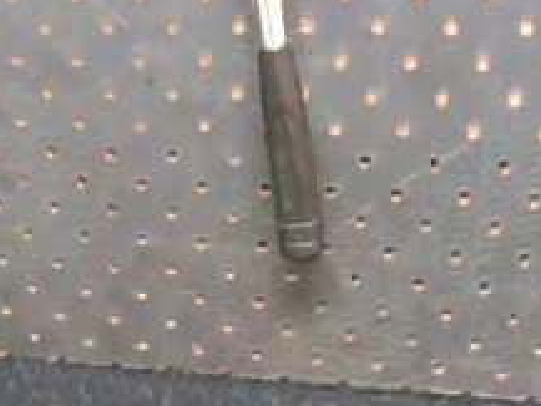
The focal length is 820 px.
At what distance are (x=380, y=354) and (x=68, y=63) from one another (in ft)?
0.588

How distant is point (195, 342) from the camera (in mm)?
364

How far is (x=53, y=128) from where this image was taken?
0.334 meters

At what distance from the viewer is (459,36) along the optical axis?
12.47 inches

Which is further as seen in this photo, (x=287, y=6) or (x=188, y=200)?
(x=188, y=200)

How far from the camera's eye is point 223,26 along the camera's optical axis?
318 mm

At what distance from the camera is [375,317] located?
0.355 metres

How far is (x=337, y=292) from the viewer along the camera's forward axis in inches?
13.87

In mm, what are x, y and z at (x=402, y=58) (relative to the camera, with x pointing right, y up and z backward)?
(46, 52, -320)

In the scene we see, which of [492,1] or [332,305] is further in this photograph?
[332,305]

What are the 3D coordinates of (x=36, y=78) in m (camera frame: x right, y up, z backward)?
(-0.095, 0.051, -0.327)

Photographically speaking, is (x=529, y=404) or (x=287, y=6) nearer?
(x=287, y=6)

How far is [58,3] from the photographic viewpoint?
31.7cm

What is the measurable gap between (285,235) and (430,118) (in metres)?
0.070

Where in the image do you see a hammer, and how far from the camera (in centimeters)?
[265, 28], 31.0 centimeters

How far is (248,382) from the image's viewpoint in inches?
14.34

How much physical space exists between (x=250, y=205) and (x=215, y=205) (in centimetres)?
1.4

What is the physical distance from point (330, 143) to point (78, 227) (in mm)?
111
